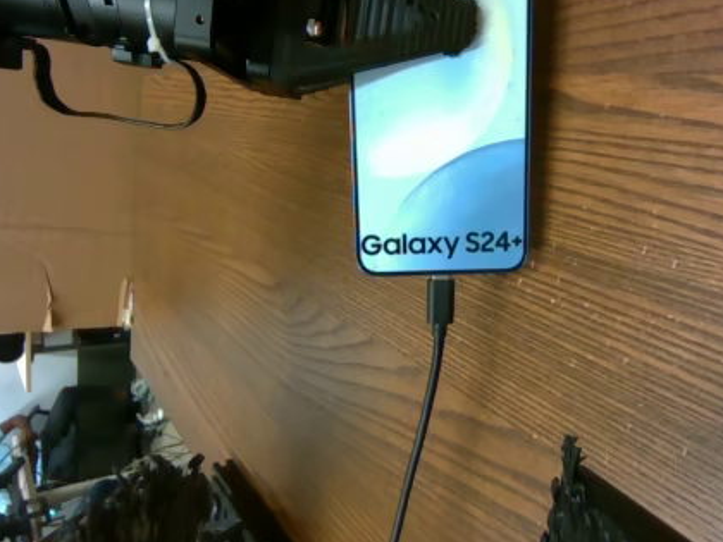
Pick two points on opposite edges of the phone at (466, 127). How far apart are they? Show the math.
Actual size: about 7.3 cm
Edge pixels: (352, 127), (529, 127)
Size in the image = 529 - 352 = 177 px
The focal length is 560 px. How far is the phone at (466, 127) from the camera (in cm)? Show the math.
Distance = focal length * actual size / size in the image = 560 * 7.3 / 177 = 23.1 cm
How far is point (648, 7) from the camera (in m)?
0.213
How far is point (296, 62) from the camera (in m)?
0.208
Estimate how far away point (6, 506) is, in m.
2.053
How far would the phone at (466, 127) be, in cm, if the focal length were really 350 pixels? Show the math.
Distance = focal length * actual size / size in the image = 350 * 7.3 / 177 = 14.4 cm
